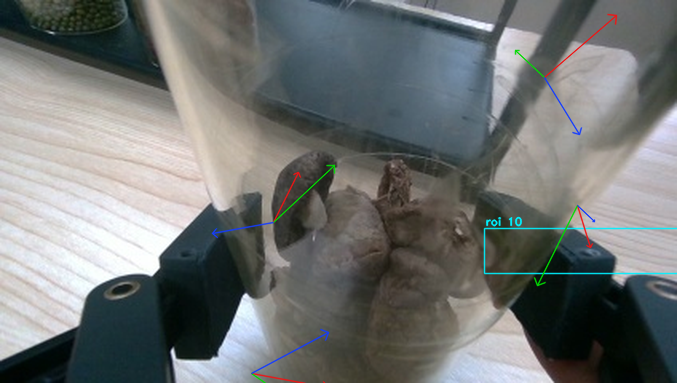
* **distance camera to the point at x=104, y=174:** 16.8 cm
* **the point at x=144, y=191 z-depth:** 16.4 cm
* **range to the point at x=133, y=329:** 5.4 cm
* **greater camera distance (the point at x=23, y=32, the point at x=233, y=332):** The point at x=23, y=32
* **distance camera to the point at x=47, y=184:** 16.1 cm
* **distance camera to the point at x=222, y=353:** 11.8 cm
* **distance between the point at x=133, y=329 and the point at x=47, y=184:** 15.1 cm
